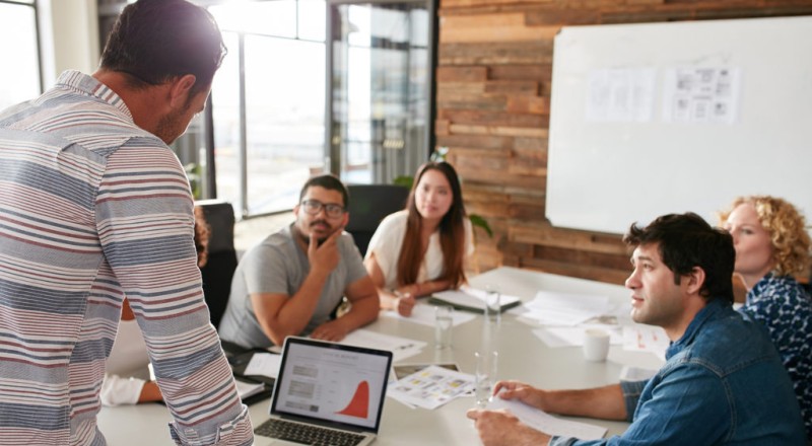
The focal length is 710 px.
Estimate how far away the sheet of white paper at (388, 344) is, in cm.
236.5
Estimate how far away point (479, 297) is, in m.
2.94
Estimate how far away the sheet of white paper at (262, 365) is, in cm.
204.9
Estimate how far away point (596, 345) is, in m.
2.26
